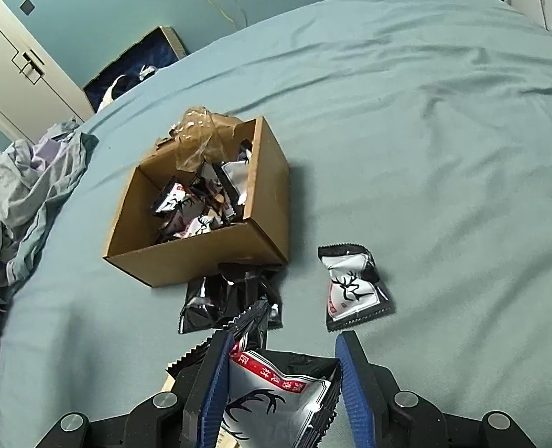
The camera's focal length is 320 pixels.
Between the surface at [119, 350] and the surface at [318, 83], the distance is 0.440 metres.
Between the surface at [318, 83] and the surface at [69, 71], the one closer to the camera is the surface at [318, 83].
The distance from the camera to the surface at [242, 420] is 0.098 metres.
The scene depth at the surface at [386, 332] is 0.214 metres.
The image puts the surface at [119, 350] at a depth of 0.314 metres.
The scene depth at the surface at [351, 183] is 0.307 metres.
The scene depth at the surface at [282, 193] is 0.311 metres.
